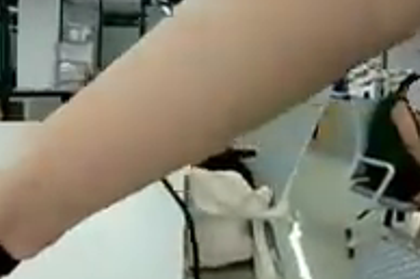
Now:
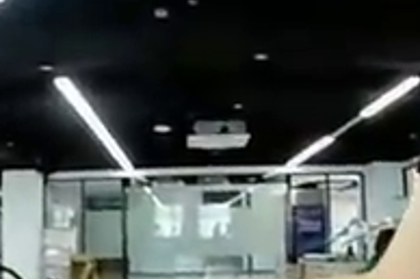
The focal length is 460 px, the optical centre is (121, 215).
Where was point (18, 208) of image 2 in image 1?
[34, 24]
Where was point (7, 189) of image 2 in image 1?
[23, 4]
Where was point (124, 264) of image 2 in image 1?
hidden
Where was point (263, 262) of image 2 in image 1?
hidden
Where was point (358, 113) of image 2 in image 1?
out of view
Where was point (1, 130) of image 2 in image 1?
out of view
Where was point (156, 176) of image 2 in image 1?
out of view
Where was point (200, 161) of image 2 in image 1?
out of view
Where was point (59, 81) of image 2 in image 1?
out of view
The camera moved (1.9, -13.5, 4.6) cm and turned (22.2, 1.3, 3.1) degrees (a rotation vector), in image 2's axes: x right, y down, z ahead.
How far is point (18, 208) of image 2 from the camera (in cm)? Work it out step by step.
Match in image 1: (34, 24)
Lens distortion: too large to triangulate
Depth ~ 563.9 cm
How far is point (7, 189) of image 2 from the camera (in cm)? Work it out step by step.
Match in image 1: (23, 4)
Lens distortion: too large to triangulate
Depth ~ 566.9 cm
